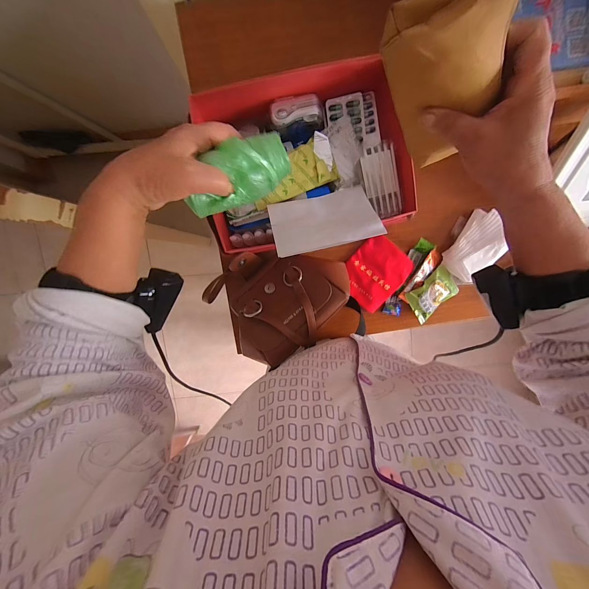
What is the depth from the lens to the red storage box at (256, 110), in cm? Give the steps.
Edge pixels: (212, 217), (414, 173)
Real size parallel to the image plane ≈ 31.0 cm
Size in pixels = sqrt((414 - 212)^2 + (217 - 173)^2) = 207 px
Focal length ≈ 270 px
Distance = focal length * real size / size in pixels = 270 * 31.0 / 207 = 40.4 cm
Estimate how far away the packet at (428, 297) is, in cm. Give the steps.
Edge pixels: (412, 310), (452, 276)
Real size parallel to the image plane ≈ 9.4 cm
Size in pixels = sqrt((452 - 412)^2 + (310 - 276)^2) = 52 px
Distance = focal length * real size / size in pixels = 270 * 9.4 / 52 = 48.8 cm
